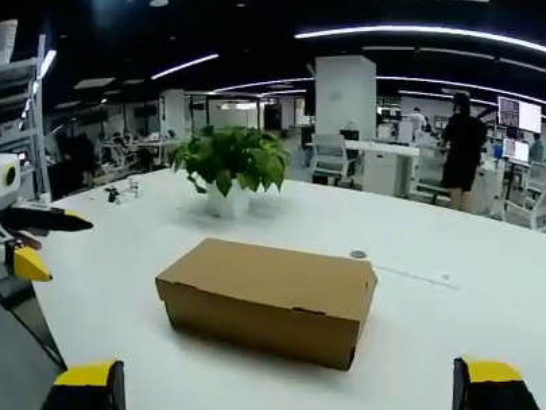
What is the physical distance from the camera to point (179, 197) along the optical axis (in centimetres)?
119.5

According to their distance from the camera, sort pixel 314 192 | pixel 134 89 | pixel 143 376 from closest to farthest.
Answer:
pixel 143 376 < pixel 314 192 < pixel 134 89

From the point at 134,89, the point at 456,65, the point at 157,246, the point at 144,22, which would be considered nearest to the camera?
the point at 157,246

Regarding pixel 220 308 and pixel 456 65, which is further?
pixel 456 65

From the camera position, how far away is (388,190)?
10.218 ft

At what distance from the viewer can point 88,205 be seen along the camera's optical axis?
46.68 inches

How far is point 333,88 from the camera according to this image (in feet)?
17.989

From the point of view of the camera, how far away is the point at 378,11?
2.966 meters

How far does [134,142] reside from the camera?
569.8cm

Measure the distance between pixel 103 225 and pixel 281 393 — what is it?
0.880 meters

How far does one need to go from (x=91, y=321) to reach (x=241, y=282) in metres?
0.308

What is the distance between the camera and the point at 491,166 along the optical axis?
8.183ft

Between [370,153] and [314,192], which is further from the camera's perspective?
[370,153]

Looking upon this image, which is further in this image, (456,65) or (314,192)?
(456,65)

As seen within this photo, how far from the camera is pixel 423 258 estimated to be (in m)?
0.602

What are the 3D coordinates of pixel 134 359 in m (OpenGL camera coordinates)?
(-0.207, -0.217, -0.334)

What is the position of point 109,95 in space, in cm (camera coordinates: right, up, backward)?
(-388.1, 273.6, -564.7)

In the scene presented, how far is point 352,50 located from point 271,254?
582.5 cm

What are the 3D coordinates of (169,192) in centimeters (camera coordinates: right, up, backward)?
(-49.6, 7.0, -130.1)

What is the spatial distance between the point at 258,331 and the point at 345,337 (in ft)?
0.388

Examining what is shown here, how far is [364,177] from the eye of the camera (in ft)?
10.645

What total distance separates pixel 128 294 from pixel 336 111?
5.743m

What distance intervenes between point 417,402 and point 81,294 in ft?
2.091
